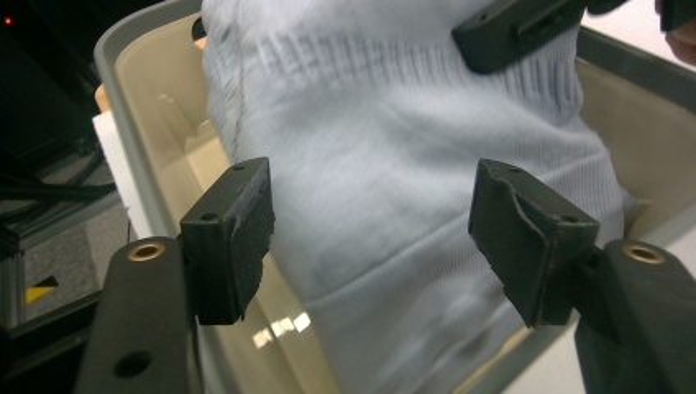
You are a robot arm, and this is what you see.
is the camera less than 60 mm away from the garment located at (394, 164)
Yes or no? no
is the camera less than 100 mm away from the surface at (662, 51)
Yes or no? no
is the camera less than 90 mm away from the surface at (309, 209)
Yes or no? no
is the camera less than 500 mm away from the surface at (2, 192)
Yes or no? no
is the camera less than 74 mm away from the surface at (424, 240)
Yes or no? no
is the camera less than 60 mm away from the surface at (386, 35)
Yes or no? no
